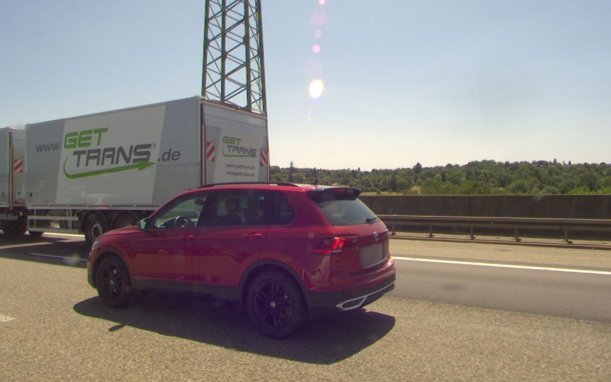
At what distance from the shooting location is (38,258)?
1078 centimetres

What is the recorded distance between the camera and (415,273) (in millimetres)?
8739

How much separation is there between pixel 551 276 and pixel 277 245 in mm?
6271

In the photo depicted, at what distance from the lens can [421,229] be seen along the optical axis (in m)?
16.4

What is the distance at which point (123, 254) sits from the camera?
5871 millimetres

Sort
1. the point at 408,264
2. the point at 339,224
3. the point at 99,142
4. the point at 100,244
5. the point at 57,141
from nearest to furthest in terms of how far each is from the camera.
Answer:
the point at 339,224, the point at 100,244, the point at 408,264, the point at 99,142, the point at 57,141

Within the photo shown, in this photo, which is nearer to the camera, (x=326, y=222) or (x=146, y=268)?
(x=326, y=222)

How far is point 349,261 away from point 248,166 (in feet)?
23.8

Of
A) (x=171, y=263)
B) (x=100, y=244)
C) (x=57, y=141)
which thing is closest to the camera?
(x=171, y=263)

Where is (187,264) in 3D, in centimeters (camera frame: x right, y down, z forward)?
(-139, 84, 526)

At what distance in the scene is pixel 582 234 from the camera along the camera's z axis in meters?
13.9

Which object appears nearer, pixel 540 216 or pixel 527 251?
pixel 527 251

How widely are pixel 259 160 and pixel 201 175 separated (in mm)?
2147

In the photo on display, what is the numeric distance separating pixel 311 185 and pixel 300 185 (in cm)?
13

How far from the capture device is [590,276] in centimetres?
849

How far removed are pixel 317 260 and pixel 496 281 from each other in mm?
4799

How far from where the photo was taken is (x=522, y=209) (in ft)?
48.2

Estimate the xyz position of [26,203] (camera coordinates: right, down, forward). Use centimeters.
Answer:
(-882, 37, 1395)

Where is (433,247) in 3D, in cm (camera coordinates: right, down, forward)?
(376, 160, 1324)

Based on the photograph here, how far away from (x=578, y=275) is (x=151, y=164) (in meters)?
9.52

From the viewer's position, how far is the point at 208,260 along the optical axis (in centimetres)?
511

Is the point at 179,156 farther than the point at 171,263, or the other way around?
the point at 179,156

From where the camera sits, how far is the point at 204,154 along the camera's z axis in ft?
33.0
